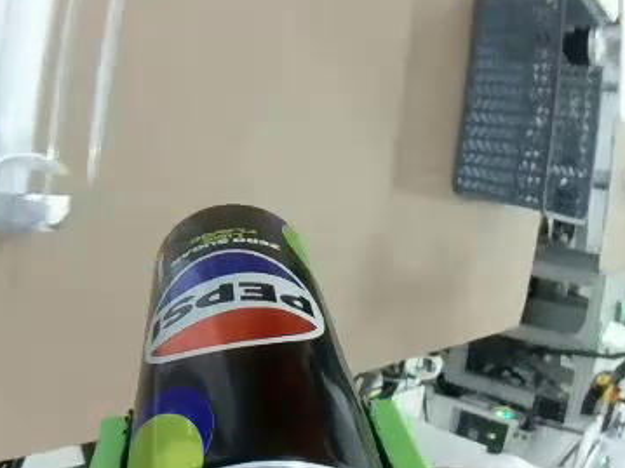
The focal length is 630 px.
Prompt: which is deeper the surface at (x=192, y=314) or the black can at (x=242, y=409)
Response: surface at (x=192, y=314)

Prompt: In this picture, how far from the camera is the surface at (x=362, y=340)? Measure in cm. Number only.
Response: 68.7

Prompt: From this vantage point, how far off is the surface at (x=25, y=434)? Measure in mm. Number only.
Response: 384

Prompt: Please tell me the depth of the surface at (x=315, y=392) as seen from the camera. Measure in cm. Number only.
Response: 11.4

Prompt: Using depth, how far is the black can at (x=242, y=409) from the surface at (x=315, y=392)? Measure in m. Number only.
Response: 0.015

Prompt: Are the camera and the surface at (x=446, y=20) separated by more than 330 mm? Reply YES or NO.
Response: YES

